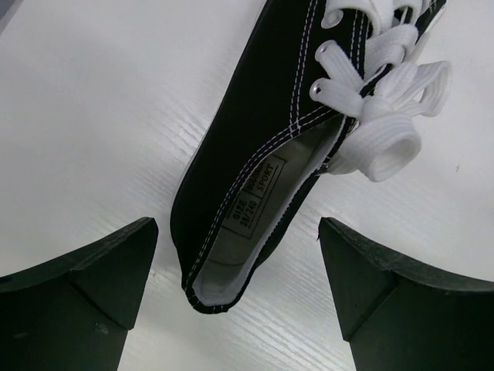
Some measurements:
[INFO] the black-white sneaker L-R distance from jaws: 2 cm to the right.
